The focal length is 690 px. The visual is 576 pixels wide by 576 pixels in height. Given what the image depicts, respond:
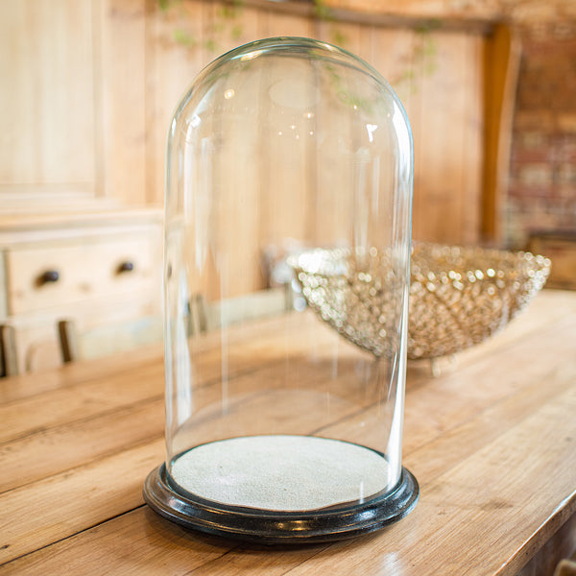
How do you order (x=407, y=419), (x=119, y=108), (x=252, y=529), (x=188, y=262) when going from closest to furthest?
1. (x=252, y=529)
2. (x=188, y=262)
3. (x=407, y=419)
4. (x=119, y=108)

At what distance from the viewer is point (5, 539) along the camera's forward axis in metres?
0.56

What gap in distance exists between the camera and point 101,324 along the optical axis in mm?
2146

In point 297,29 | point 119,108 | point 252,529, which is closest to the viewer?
point 252,529

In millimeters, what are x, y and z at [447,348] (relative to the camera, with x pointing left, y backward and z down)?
(-253, -1096, 95)

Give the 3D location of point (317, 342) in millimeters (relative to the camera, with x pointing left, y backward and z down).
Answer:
(-53, -1251, 98)

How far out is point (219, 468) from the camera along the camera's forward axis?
65cm

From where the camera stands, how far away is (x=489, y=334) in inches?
43.8

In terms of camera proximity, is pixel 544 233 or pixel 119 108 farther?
pixel 544 233

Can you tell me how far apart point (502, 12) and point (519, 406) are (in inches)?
123

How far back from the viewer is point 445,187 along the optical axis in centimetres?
360

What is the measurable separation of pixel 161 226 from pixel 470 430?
163cm

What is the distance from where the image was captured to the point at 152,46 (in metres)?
2.64

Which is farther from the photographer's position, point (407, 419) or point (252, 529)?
point (407, 419)

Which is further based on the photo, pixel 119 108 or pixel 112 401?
pixel 119 108

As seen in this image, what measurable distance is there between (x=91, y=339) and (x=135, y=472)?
0.55 m

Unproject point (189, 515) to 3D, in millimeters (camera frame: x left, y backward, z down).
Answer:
(82, -574, 188)

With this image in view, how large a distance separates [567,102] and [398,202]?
309 cm

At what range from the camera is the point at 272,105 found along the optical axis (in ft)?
2.37

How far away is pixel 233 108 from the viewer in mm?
721

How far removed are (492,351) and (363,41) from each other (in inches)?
94.4

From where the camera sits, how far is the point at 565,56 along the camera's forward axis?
135 inches

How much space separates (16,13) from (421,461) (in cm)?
182
